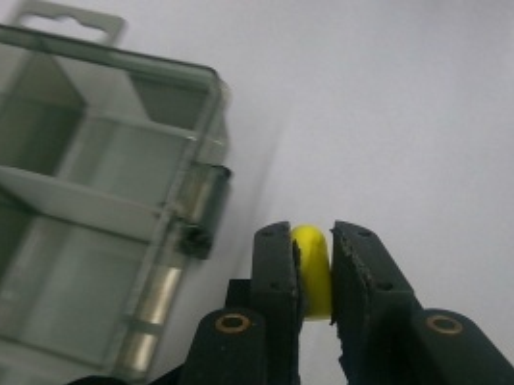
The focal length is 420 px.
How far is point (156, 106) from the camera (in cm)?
15.8
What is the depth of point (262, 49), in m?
0.19
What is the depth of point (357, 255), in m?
0.09
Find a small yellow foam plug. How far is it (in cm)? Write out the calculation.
Location: (307, 235)
Edges: (306, 226), (322, 318)
Apparent size = sqrt((322 - 306)**2 + (318 - 226)**2) = 93 px
Physical size ~ 2.0 cm
Depth = focal length * physical size / apparent size = 420 * 2.0 / 93 = 9.0 cm
